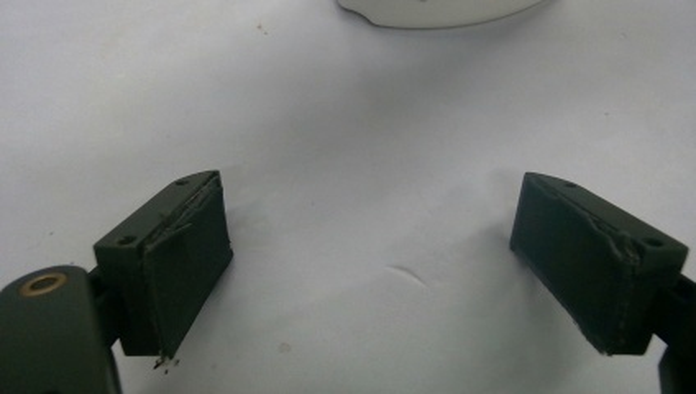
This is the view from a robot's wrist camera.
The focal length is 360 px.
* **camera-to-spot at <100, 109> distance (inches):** 5
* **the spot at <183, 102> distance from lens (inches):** 5
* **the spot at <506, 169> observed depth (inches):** 4
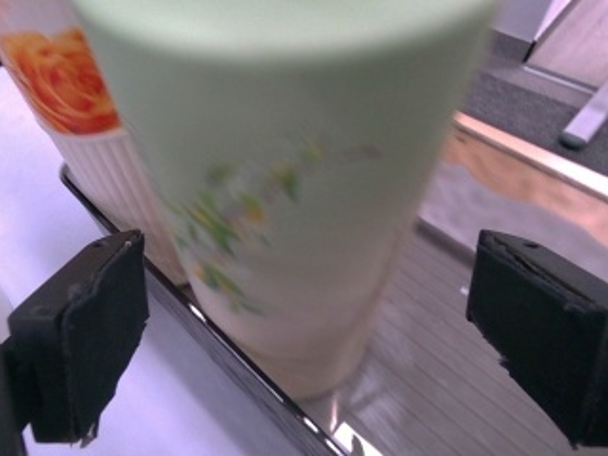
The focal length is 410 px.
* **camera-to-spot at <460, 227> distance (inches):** 10
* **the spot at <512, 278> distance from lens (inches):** 3
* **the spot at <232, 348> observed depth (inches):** 6
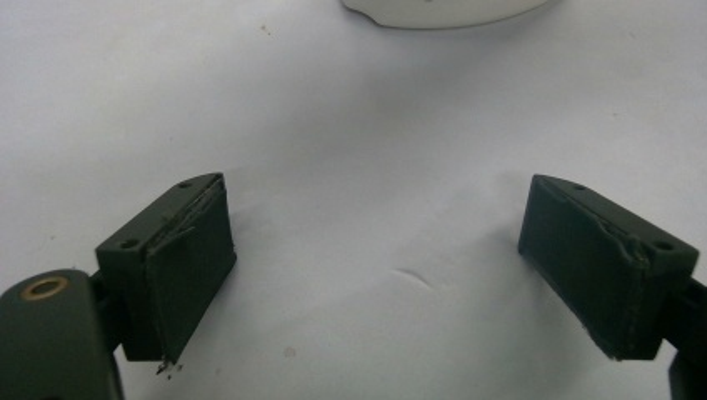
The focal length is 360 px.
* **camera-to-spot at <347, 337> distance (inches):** 4
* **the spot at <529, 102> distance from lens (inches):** 5
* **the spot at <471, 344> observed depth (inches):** 4
